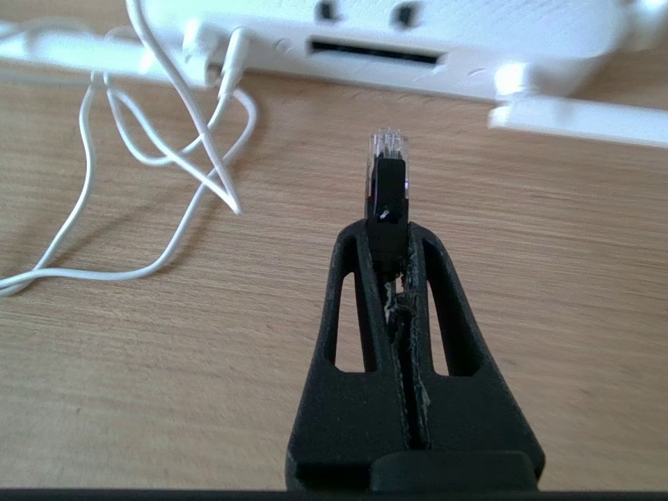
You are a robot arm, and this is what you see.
what depth is the flat white router at (431, 35) at
1. 17.3 cm 2. 46.9 cm 3. 77.3 cm 4. 28.5 cm
1
What's the range from the camera to the surface at (632, 404)?
1. 16.3 cm 2. 23.9 cm
1
Estimate, in the real 3D scene, the distance from the surface at (273, 318) to the flat white router at (431, 35).
1. 12.6 cm 2. 27.0 cm
1
The surface at (67, 444): less than 8 cm from camera?
1. No 2. Yes
1
How far is the surface at (213, 460) from me, looking through this camera?
1. 8.3 cm 2. 16.6 cm 3. 11.7 cm 4. 5.9 cm
2
From the camera, how far is the surface at (216, 384)?
1. 17.4 cm 2. 9.8 cm
1
dist the surface at (213, 460) to the surface at (216, 384)?
1. 2.7 cm 2. 28.1 cm 3. 5.9 cm 4. 12.9 cm
1
